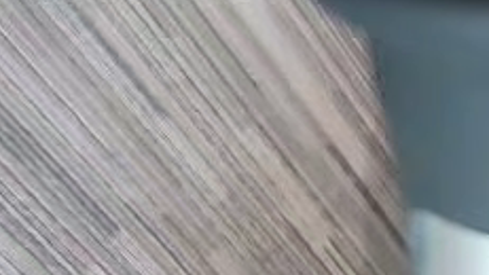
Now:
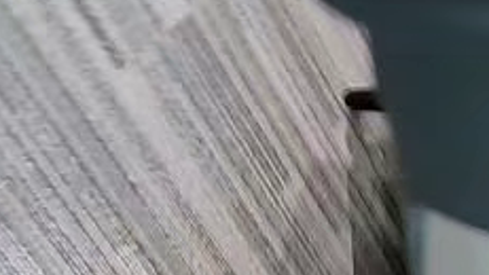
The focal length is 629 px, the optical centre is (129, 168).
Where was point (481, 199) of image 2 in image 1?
on the gripper
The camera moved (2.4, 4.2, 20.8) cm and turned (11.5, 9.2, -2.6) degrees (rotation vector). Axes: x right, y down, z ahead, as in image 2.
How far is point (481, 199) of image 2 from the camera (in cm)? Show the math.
In image 1: it moves with the camera, so can't triangulate
Depth by eye ≈ 5.9 cm
